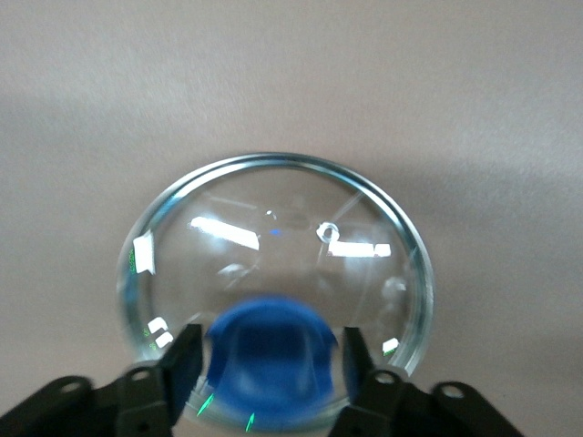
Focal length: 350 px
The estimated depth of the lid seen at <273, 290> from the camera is 8.2 inches.
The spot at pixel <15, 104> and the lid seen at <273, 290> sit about 6.9 inches from each other.
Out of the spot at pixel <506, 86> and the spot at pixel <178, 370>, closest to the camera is the spot at pixel <178, 370>.
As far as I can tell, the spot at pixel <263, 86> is 7.3 inches from the camera.
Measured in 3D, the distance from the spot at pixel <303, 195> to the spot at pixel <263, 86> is 2.4 inches.
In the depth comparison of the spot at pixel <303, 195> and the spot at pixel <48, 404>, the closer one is the spot at pixel <48, 404>.
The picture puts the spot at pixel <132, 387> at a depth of 4.2 inches.
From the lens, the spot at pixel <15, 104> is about 7.5 inches away.
